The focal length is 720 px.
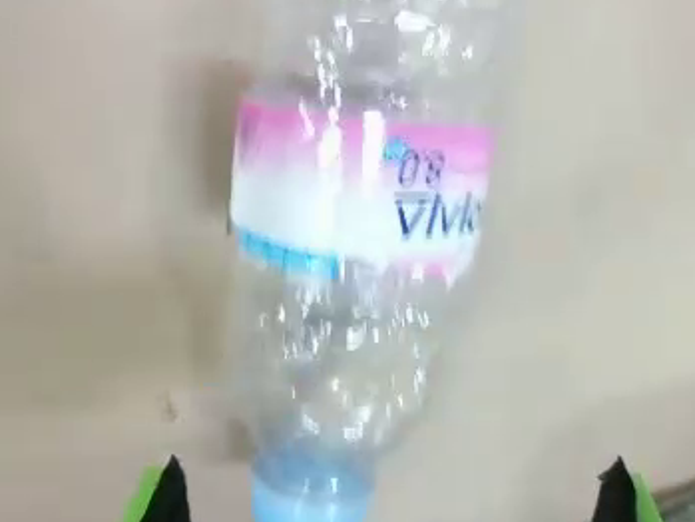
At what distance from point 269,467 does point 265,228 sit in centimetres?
6.6

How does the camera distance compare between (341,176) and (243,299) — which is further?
(243,299)

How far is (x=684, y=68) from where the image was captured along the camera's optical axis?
0.226m

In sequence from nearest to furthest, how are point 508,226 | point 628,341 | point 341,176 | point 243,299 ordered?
point 341,176 → point 243,299 → point 508,226 → point 628,341

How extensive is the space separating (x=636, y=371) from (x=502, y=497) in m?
0.070

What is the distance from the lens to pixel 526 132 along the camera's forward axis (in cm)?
21.1

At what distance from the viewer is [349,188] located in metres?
0.142

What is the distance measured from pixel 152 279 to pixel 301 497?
6.8 cm

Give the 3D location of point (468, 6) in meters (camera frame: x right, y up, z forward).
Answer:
(0.026, 0.055, 0.150)

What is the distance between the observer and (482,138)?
6.10 inches

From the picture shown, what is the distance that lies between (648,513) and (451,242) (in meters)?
0.070

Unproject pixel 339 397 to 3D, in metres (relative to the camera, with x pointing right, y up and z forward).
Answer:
(-0.002, -0.032, 0.167)

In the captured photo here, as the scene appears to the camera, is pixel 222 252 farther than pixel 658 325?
No

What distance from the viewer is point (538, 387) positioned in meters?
0.244

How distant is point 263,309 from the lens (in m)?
0.160

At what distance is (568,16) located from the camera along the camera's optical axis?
20.4 cm

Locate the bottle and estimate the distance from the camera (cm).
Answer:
(357, 198), 14.2 cm

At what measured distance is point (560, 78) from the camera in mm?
209
